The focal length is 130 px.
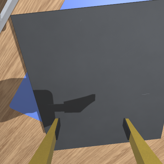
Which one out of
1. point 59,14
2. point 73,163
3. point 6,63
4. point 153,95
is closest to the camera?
point 59,14

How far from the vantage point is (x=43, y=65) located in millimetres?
190

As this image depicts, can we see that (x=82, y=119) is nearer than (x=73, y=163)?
Yes

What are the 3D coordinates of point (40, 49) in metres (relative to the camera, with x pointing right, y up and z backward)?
(-0.056, 0.043, -0.180)

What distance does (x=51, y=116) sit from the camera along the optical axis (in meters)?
0.229

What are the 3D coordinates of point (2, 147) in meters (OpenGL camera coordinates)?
(-0.207, -0.172, -0.352)

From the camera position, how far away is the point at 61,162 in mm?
389

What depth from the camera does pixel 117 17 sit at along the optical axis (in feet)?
0.546

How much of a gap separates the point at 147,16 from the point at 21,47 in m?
0.167

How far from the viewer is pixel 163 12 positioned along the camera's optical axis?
16.6 centimetres

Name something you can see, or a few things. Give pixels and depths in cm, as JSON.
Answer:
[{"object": "box", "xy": [102, 67], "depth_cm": 19.5}]

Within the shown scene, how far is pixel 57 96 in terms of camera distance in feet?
0.698

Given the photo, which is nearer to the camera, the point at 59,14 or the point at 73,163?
the point at 59,14

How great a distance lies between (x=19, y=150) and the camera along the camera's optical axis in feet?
1.182

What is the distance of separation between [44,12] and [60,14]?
0.019m

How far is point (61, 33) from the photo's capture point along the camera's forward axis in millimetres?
172

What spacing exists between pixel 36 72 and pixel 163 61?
185 mm

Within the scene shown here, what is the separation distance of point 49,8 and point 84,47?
10.0 centimetres
